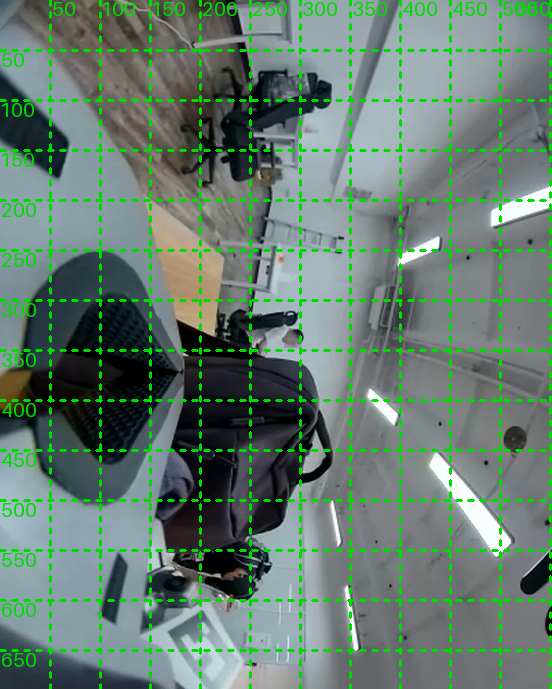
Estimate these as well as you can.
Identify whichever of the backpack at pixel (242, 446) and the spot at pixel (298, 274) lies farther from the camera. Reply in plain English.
Between the spot at pixel (298, 274) and the backpack at pixel (242, 446), the one that lies farther from the camera is the spot at pixel (298, 274).

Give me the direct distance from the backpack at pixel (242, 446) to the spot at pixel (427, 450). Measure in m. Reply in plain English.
A string stretched from the backpack at pixel (242, 446) to the spot at pixel (427, 450) would measure 3.96 metres.

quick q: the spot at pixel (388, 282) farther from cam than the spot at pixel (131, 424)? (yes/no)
Yes.

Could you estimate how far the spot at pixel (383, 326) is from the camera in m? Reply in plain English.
The estimated depth of the spot at pixel (383, 326) from the camera is 4.17 metres.

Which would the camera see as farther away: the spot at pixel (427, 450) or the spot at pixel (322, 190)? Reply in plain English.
Between the spot at pixel (427, 450) and the spot at pixel (322, 190), the object deeper in the scene is the spot at pixel (322, 190).

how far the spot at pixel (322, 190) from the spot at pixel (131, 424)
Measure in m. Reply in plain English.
From the spot at pixel (322, 190) to the spot at pixel (131, 424) it is 5.36 metres.

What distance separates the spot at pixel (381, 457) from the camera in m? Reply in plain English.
Relative to the camera, the spot at pixel (381, 457) sits at a depth of 4.03 metres.

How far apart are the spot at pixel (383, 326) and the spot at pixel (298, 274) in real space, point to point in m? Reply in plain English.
The distance from the spot at pixel (383, 326) to the spot at pixel (298, 274) is 2.21 metres.

